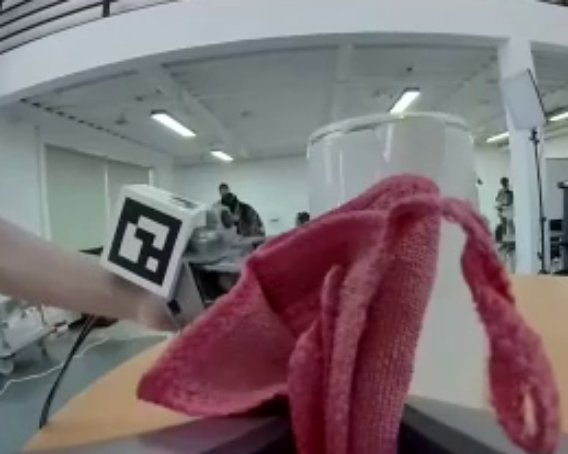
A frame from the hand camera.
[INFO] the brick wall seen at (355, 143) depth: Not in the image.
